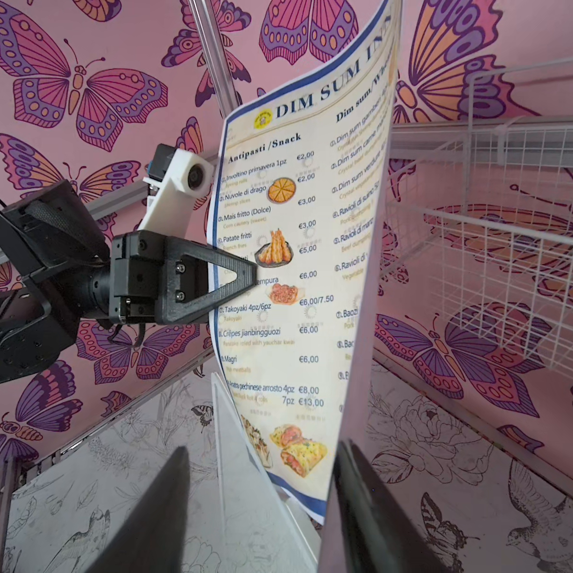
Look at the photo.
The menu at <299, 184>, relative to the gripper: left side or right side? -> right
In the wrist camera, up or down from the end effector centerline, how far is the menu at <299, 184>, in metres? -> up 0.041
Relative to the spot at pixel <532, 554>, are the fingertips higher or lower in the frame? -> higher
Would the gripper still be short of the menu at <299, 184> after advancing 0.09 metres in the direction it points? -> yes
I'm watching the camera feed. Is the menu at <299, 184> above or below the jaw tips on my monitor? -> above
